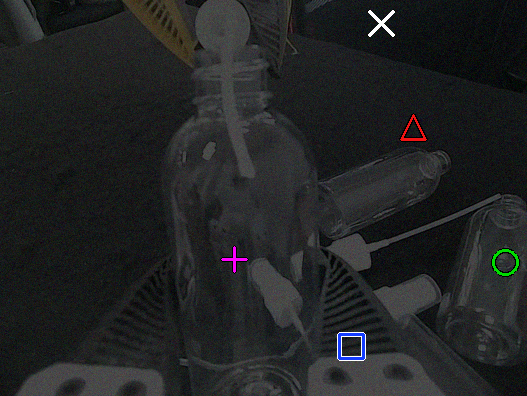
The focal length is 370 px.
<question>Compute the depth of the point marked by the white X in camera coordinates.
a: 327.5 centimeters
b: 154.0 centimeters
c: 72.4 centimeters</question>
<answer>c</answer>
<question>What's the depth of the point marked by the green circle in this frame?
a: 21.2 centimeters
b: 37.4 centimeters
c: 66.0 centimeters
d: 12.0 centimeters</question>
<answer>a</answer>
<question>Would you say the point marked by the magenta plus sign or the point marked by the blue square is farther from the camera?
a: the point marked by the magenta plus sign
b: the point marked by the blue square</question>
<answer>a</answer>
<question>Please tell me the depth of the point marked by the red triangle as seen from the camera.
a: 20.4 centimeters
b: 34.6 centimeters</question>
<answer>b</answer>
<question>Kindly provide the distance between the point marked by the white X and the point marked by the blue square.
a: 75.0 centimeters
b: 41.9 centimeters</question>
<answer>a</answer>
